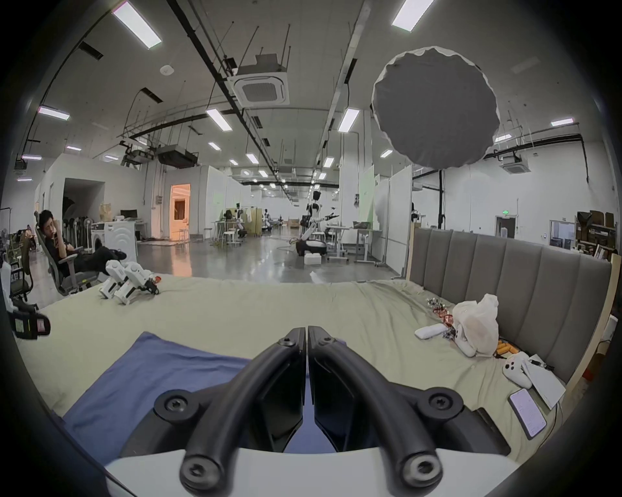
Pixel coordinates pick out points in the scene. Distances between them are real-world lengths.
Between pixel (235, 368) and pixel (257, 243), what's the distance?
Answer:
5.56 m
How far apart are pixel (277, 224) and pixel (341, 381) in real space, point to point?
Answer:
7.24 m
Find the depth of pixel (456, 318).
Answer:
0.48 m
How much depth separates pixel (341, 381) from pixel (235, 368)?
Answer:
0.30 m
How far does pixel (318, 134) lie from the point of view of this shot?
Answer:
6.33 m
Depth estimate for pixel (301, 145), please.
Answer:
7.05 m
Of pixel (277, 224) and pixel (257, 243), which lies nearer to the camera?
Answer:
pixel (257, 243)
